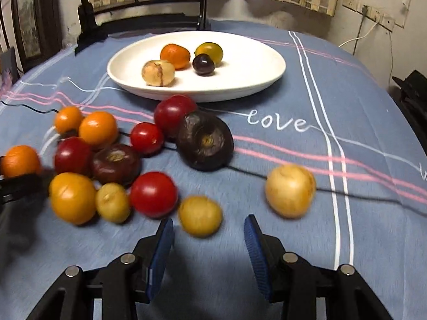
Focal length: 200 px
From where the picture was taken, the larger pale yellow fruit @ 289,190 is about 11.9 centimeters away.
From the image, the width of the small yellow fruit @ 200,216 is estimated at 2.9 centimeters.
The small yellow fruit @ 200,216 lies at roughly 11.8 centimeters from the camera.
